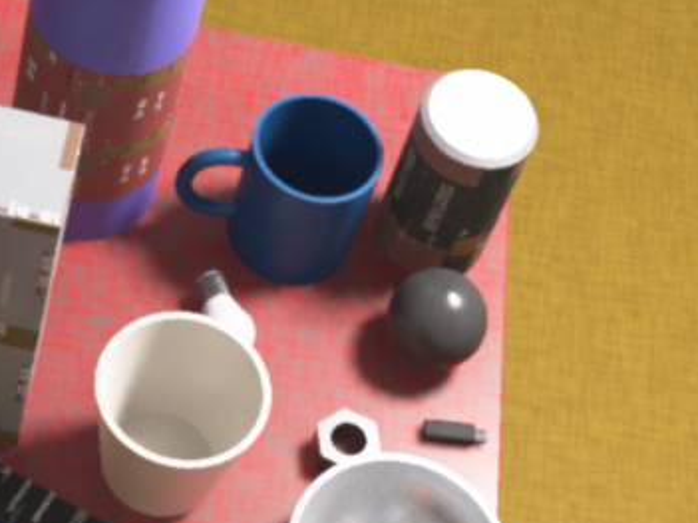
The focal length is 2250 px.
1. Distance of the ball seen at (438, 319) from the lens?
Roughly 1.2 m
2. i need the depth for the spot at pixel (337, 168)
Roughly 1.3 m
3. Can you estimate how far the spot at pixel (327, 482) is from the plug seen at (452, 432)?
Roughly 0.1 m
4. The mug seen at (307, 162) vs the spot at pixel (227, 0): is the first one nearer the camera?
Yes
